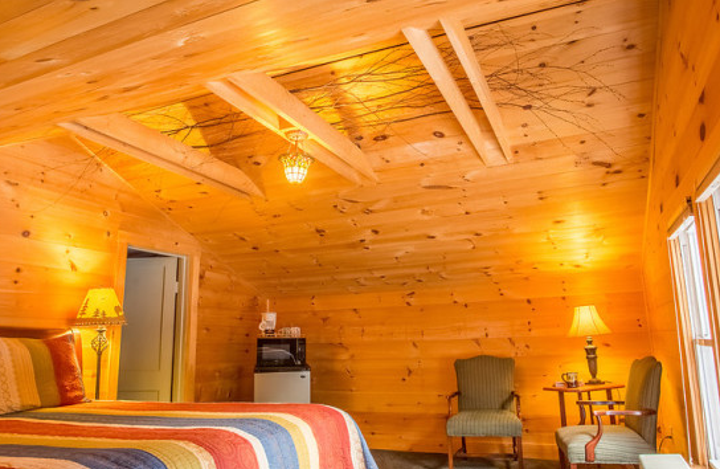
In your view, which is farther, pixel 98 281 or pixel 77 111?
pixel 98 281

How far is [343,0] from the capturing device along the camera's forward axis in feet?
4.60

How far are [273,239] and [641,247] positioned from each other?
3149mm

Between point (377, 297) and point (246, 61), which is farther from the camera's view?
point (377, 297)

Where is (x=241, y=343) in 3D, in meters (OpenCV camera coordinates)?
(-1.23, 1.15, 5.72)

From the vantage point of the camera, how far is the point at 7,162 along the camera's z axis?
370 cm

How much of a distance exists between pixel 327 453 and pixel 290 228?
2584 mm

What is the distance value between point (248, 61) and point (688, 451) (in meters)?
2.97

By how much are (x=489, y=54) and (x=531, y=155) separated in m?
0.81

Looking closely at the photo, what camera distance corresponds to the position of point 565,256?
4449 mm

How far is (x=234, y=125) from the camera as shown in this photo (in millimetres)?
3957

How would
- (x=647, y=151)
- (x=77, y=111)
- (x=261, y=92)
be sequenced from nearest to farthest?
(x=77, y=111)
(x=261, y=92)
(x=647, y=151)

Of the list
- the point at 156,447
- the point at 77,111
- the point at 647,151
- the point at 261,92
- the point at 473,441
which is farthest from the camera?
the point at 473,441

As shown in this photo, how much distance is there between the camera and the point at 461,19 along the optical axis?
2116 millimetres

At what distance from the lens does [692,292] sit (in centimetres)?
285

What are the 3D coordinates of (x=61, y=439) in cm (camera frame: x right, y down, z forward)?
(-109, 75, 202)

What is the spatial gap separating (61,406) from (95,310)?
2.83 feet

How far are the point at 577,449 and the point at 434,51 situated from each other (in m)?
2.50

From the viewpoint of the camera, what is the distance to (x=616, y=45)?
2.85 metres

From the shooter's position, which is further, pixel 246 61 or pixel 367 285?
pixel 367 285

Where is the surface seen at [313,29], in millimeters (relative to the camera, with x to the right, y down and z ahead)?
(-136, -601, 1597)

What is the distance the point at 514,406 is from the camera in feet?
15.4

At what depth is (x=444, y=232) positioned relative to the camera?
4416 mm
